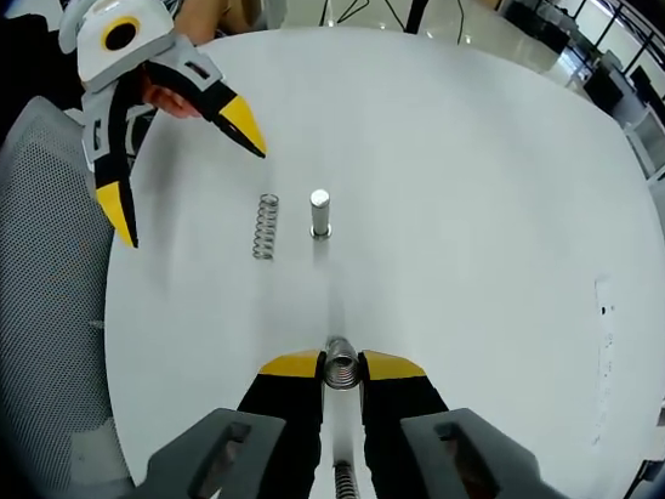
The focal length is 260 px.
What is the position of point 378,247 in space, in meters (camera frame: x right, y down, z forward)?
(0.038, -0.002, 0.212)

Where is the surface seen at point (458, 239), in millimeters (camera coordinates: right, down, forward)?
(117, -9, 221)

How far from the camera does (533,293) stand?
20.8 cm

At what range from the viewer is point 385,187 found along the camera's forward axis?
0.23 meters

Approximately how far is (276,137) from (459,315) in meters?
0.24

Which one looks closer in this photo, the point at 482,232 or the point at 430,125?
the point at 482,232

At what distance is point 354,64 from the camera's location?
11.74 inches

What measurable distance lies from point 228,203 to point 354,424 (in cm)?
21.3

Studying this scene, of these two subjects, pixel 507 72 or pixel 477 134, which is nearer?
pixel 477 134

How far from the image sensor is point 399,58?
1.012ft

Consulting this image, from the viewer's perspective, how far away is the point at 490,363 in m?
0.18

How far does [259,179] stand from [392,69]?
25.6cm

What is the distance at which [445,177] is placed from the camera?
0.24m

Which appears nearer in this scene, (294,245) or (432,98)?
(294,245)

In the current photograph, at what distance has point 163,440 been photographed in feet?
0.45

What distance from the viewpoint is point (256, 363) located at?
173mm

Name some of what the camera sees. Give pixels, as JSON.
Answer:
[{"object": "small coiled steel spring", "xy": [342, 368]}]

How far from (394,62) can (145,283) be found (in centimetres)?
42.4
